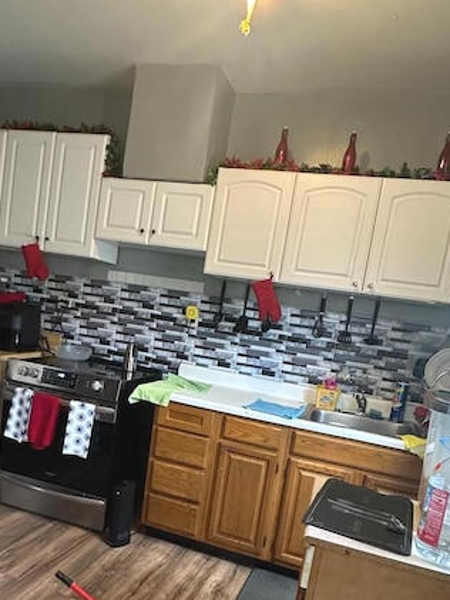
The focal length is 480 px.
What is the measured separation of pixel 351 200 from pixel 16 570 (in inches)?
101

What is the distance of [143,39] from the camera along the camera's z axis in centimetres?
287

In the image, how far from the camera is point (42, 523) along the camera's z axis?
2.62m

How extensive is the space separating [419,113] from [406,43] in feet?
1.83

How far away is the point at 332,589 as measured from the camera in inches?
48.0

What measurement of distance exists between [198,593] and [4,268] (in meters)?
2.73

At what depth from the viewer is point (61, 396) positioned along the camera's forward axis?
108 inches

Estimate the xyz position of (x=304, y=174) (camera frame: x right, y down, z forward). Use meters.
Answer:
(0.43, -0.65, 2.86)

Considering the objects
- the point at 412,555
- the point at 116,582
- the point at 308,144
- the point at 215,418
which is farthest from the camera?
the point at 308,144

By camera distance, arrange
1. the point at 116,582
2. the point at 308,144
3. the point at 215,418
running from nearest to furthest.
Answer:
the point at 116,582, the point at 215,418, the point at 308,144

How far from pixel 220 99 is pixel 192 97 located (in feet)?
0.56

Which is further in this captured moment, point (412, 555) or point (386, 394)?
point (386, 394)

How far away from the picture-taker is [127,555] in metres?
2.42

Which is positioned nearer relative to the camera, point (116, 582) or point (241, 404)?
point (116, 582)

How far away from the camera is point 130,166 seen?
316cm

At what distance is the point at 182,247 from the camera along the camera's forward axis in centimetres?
297

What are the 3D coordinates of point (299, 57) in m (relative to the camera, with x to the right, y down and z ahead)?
(0.38, -1.23, 2.83)

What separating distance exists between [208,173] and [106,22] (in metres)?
0.90

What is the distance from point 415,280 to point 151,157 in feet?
5.63

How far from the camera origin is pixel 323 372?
2.99m

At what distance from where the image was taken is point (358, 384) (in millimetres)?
2931

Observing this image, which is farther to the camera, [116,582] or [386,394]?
[386,394]

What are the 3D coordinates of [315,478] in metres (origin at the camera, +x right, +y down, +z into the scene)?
(0.45, 0.92, 2.35)
